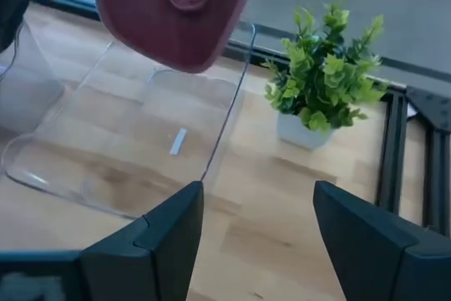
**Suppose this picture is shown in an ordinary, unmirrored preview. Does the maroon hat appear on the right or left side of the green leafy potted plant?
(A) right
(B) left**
(B)

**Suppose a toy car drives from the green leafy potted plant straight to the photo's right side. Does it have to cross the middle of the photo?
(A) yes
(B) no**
(B)

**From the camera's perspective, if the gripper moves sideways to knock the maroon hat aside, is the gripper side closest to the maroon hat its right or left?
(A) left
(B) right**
(A)

